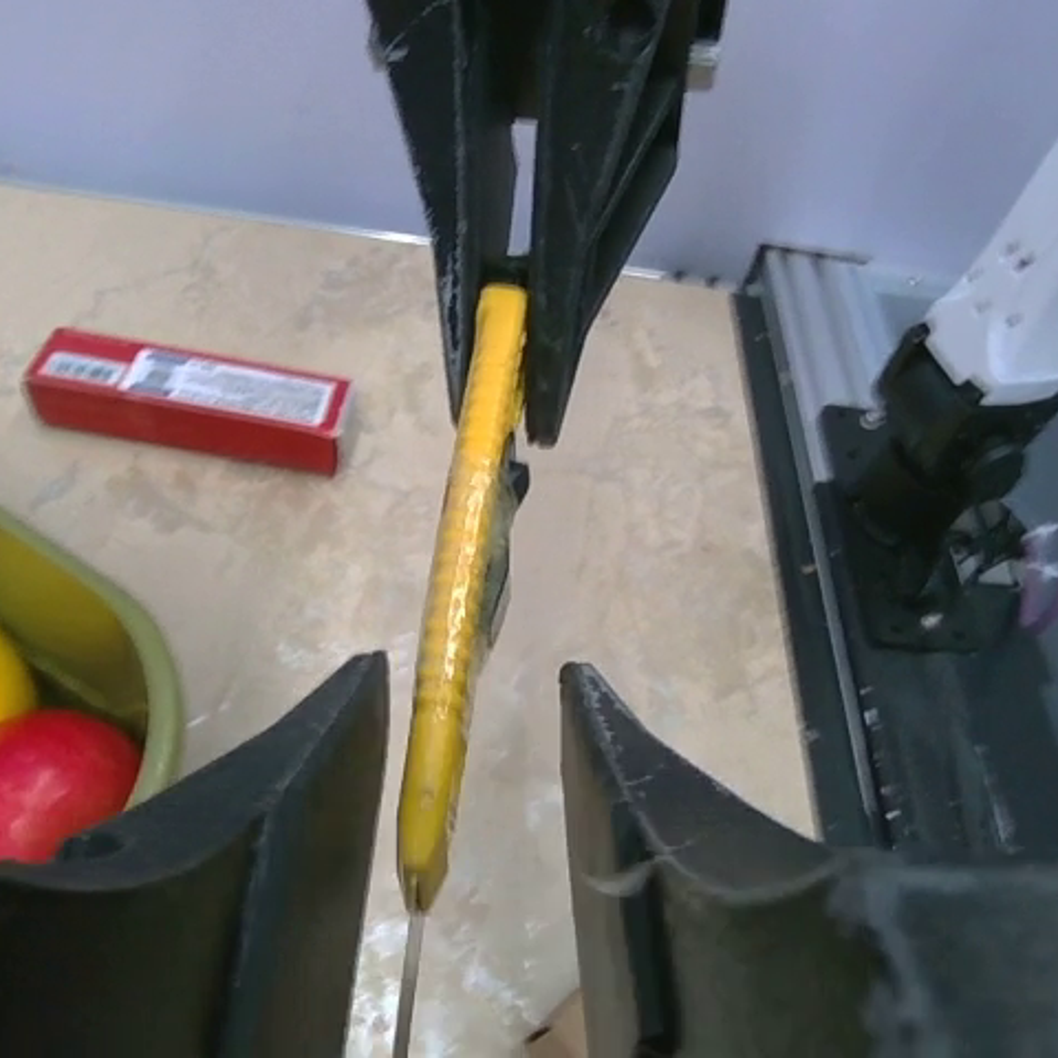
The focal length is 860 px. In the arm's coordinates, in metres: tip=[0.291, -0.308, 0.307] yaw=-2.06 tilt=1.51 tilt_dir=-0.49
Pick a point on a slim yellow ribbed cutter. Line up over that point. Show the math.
Slim yellow ribbed cutter: at (477, 512)
Going straight down, the gripper lands at: (471, 677)
Gap right in the image ≈ -0.001 m
Gap up in the image ≈ 0.022 m
Image right, in the arm's axes = (cos(yaw), sin(yaw)) = (cos(-2.06), sin(-2.06)) = (-0.470, -0.883)
Image up, in the arm's axes = (-sin(yaw), cos(yaw)) = (0.883, -0.470)
Move = gap right · image right + gap up · image up = -0.001 · (-0.470, -0.883) + 0.022 · (0.883, -0.470) = (0.020, -0.009) m
Goal = tip + move = (0.291, -0.308) + (0.020, -0.009) = (0.311, -0.317) m
Length of the move = √(0.020² + (-0.009)²) = 0.022 m
Lined up before moving (within 0.02 m)? 0.022 ≥ 0.02, so no
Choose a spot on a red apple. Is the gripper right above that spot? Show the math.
Red apple: at (51, 772)
Going straight down, the gripper lands at: (471, 677)
Gap right in the image ≈ -0.147 m
Gap up in the image ≈ 0.054 m, after correcting for the viewing angle (in raw pixels, the point is below the landing spot)
Image right, in the arm's axes = (cos(yaw), sin(yaw)) = (cos(-2.06), sin(-2.06)) = (-0.470, -0.883)
Image up, in the arm's axes = (-sin(yaw), cos(yaw)) = (0.883, -0.470)
Move = gap right · image right + gap up · image up = -0.147 · (-0.470, -0.883) + 0.054 · (0.883, -0.470) = (0.117, 0.104) m
Goal = tip + move = (0.291, -0.308) + (0.117, 0.104) = (0.408, -0.204) m
Length of the move = √(0.117² + 0.104²) = 0.157 m
Lined up (within 0.02 m)? 0.157 ≥ 0.02, so no
